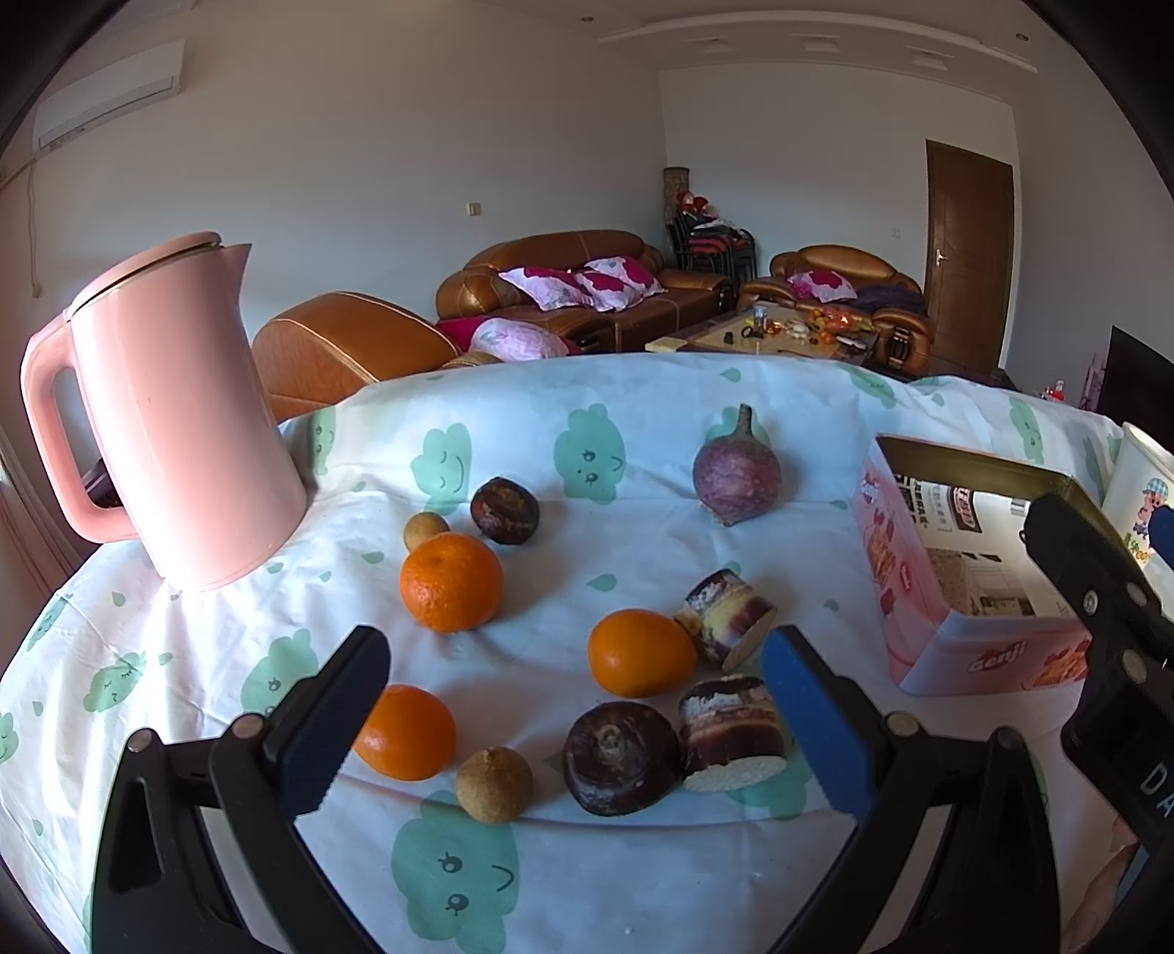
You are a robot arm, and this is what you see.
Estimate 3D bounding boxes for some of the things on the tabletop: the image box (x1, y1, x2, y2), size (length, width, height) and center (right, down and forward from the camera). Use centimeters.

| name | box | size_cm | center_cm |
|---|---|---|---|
| orange fruit | [399, 532, 503, 633] | [3.9, 3.7, 3.2] | [-5.8, 5.1, 18.6] |

